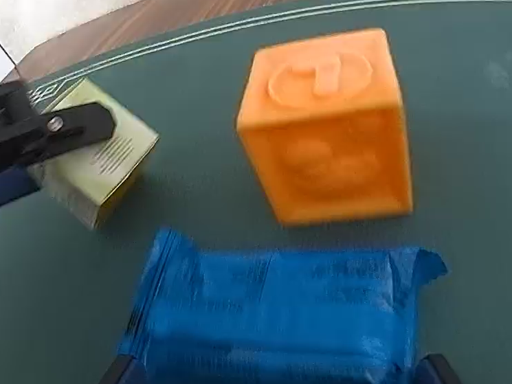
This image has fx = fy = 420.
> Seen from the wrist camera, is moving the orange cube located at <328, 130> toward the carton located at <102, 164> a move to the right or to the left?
Left.
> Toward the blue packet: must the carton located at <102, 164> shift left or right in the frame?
Right.
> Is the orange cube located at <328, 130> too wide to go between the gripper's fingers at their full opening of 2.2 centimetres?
Yes.
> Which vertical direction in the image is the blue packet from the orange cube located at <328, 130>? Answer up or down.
Down.
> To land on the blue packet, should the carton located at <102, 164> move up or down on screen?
Down.
